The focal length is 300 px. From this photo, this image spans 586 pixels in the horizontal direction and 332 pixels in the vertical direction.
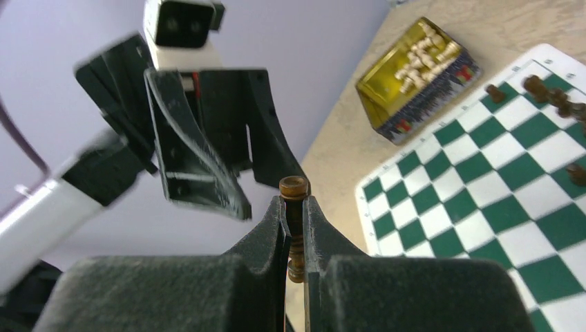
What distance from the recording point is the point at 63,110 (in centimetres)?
57.9

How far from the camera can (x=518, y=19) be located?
42.3cm

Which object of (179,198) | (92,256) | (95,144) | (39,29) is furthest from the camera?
(92,256)

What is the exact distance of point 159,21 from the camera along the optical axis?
0.694ft

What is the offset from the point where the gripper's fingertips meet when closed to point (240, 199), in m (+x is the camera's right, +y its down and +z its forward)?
(-0.035, 0.003, 0.041)

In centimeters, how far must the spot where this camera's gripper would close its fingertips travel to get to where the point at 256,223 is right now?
66.3

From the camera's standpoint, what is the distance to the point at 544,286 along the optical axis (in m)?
0.269

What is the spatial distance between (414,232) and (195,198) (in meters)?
0.301

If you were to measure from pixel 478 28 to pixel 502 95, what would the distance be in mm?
166

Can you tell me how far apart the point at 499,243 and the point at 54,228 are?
1.555 ft

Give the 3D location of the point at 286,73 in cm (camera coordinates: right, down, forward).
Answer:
(-2.9, -23.4, 72.2)

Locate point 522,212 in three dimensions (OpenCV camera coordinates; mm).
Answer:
(233, 44, 310)

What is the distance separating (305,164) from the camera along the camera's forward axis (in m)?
0.741

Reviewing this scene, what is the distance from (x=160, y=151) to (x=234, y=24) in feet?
1.744

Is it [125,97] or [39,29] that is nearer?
[125,97]

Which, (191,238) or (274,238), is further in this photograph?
(191,238)

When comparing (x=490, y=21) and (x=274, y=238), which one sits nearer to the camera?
(x=274, y=238)

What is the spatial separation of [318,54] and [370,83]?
204 millimetres

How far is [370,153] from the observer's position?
55.6cm

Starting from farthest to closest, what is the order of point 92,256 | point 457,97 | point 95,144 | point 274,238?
1. point 92,256
2. point 457,97
3. point 95,144
4. point 274,238

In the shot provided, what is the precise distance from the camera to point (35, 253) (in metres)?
0.327

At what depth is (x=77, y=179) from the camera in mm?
294

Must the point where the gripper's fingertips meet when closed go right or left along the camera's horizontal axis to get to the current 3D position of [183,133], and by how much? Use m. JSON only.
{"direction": "left", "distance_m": 0.077}

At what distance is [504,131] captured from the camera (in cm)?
36.5

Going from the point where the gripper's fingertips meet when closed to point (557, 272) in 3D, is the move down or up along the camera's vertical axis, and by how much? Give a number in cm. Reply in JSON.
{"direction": "down", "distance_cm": 7.6}

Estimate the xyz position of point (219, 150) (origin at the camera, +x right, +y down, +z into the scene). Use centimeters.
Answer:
(-6.8, -1.7, 25.6)

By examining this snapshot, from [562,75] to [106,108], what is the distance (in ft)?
1.613
